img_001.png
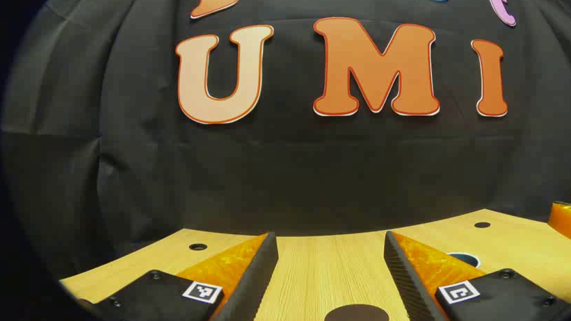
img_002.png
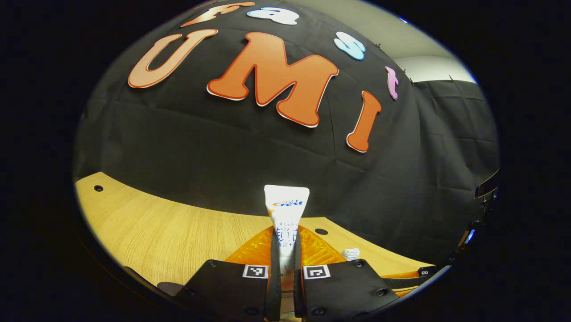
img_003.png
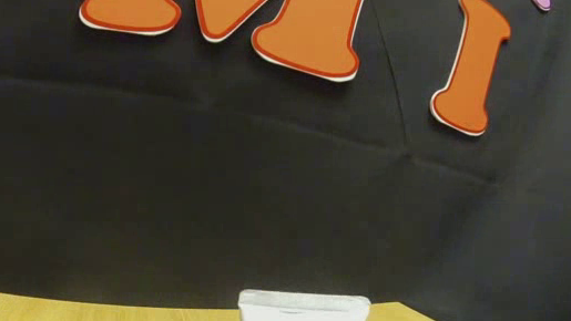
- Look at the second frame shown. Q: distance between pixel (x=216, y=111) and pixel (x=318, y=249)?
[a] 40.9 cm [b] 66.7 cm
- a
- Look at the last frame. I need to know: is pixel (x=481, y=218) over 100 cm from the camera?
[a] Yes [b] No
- b
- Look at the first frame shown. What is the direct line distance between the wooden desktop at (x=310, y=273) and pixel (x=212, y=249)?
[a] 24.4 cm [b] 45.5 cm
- a
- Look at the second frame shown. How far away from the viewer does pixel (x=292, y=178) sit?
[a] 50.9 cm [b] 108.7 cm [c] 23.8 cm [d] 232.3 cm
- a
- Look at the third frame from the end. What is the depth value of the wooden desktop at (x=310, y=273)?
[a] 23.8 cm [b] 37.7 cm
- b
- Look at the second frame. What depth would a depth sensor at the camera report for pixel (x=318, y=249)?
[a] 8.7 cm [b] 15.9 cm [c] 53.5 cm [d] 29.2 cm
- a
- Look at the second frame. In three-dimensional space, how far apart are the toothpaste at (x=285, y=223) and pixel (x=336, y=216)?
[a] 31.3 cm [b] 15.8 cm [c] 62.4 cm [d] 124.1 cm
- c
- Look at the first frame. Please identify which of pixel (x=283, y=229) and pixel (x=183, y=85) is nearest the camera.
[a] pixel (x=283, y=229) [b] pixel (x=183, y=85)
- b
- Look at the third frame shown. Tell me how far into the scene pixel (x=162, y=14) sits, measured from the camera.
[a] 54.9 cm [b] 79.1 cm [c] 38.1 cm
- c
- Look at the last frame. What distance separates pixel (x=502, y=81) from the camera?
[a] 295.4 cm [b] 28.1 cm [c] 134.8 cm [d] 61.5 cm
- d
